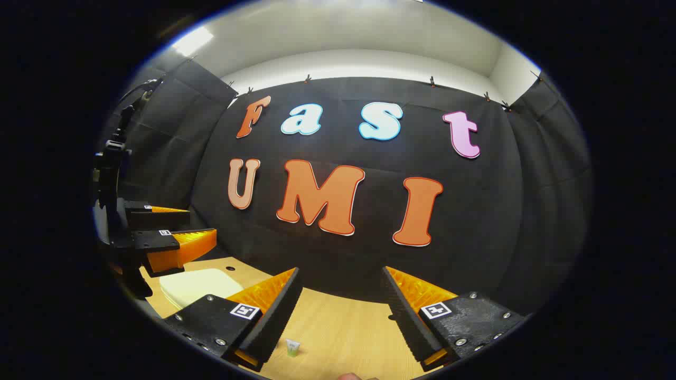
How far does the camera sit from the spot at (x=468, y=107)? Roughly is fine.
Approx. 54 centimeters
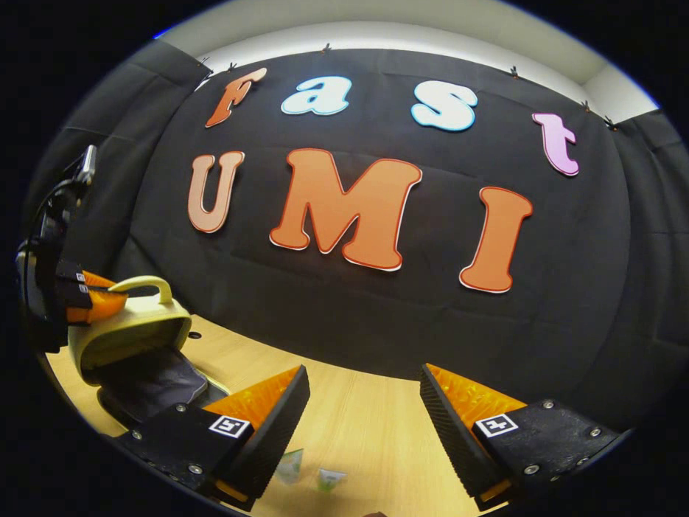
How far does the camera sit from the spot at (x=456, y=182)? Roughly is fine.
Approx. 49 centimeters
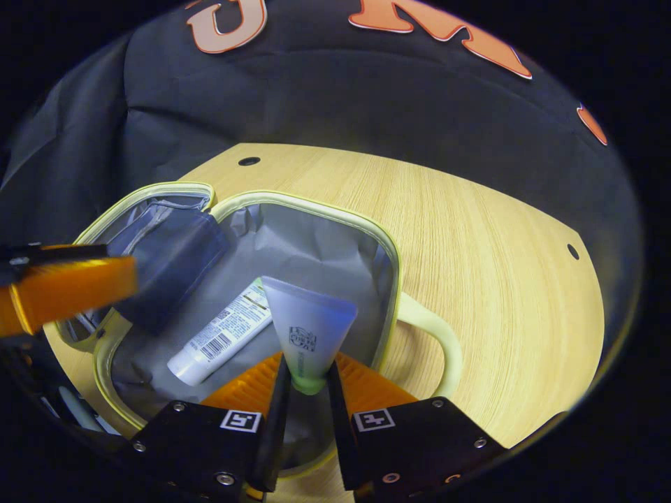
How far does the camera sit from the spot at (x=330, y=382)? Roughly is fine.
Approx. 10 centimeters
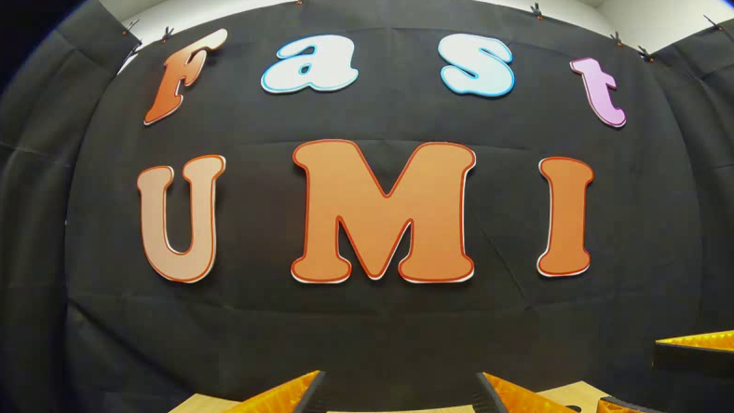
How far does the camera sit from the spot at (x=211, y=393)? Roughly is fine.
Approx. 56 centimeters
